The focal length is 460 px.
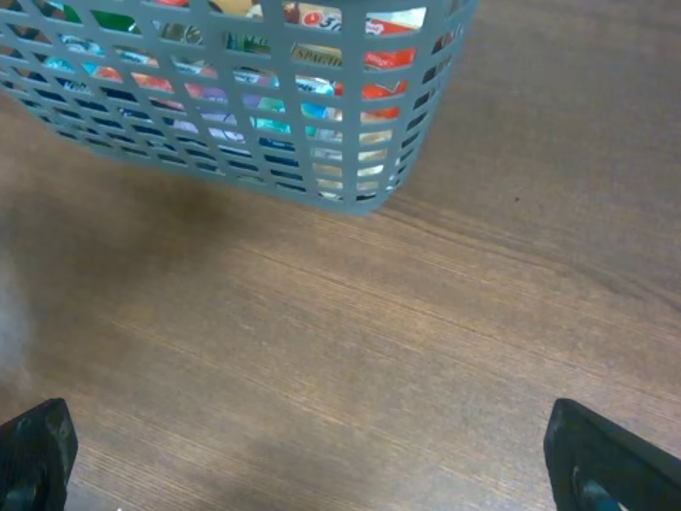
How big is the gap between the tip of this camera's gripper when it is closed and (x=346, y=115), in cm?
19.9

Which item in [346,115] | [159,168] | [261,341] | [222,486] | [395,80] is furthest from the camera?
[159,168]

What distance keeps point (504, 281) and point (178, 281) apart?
28.3 cm

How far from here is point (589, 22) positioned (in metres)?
0.509

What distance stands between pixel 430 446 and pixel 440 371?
0.186 ft

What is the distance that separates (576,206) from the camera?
42.4 centimetres

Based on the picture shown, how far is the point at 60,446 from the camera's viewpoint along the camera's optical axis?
86 mm

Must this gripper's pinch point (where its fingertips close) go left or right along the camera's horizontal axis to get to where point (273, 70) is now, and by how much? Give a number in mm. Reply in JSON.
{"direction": "left", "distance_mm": 29}

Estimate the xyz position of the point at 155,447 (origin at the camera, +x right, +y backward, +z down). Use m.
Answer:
(-0.145, -0.350, 0.150)

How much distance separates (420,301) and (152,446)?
0.801ft

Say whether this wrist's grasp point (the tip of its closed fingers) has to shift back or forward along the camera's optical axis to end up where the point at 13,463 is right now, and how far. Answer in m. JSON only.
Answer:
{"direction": "back", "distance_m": 0.022}

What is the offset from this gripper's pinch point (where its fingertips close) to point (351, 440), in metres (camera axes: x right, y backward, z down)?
(0.014, -0.257, 0.106)

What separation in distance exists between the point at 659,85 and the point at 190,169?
468 mm

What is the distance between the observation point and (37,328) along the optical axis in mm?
387

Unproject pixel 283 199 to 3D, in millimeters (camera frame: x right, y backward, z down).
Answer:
(-55, -432, -53)

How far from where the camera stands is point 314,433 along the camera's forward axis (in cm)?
35.3

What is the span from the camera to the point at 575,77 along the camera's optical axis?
0.480m

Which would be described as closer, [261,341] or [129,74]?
[129,74]

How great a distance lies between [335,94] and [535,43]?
358mm

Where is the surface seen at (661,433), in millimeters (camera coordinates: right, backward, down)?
(236, -352, 131)

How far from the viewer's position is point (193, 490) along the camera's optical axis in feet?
1.111

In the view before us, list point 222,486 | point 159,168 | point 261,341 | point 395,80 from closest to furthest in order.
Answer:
point 395,80 → point 222,486 → point 261,341 → point 159,168

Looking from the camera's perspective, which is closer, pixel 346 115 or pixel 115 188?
pixel 346 115

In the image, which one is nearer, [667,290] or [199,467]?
[199,467]

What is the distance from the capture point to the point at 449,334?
38.2 cm

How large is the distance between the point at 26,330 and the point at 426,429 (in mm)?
349

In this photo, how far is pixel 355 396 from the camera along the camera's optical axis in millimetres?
364
